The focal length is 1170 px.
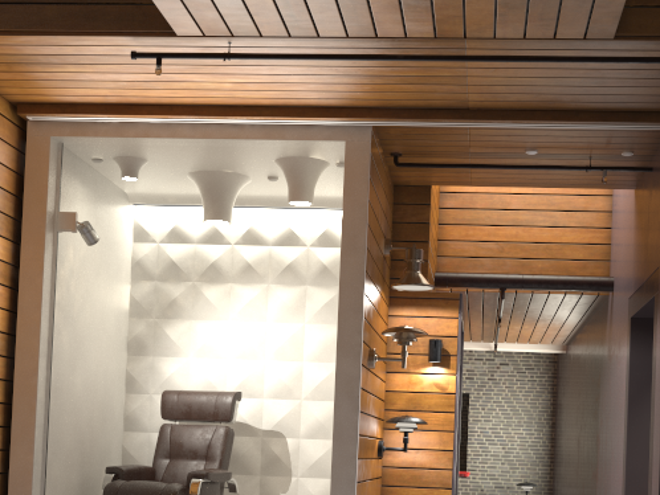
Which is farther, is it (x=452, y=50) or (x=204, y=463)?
(x=204, y=463)

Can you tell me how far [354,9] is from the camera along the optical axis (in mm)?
5238

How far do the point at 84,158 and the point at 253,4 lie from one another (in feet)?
8.56

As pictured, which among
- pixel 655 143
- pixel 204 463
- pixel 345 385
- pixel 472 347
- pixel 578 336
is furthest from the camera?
pixel 472 347

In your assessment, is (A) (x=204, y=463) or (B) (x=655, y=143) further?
(A) (x=204, y=463)

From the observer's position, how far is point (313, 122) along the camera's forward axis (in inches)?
266

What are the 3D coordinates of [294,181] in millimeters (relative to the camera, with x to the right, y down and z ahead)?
(-211, -390, 7259)

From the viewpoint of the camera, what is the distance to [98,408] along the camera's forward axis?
25.7 ft

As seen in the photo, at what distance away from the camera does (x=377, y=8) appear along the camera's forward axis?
205 inches

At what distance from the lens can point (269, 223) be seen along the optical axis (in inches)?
335

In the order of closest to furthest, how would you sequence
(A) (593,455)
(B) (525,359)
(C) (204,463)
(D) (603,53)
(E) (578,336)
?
1. (D) (603,53)
2. (C) (204,463)
3. (A) (593,455)
4. (E) (578,336)
5. (B) (525,359)

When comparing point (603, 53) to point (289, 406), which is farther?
point (289, 406)

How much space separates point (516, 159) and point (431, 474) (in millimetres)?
2249

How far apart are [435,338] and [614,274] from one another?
1.85 m

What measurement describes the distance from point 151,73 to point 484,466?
10.6 m

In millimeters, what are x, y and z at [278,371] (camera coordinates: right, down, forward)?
(-362, 875, 8298)

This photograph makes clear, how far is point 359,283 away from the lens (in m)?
6.64

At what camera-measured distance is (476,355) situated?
52.4 feet

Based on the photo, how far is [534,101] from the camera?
20.9 feet

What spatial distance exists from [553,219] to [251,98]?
389cm

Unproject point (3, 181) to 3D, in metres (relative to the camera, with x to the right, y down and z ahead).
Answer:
(-1.84, -0.36, 6.79)

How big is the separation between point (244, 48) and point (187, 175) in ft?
7.03

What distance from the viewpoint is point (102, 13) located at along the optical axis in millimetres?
5738
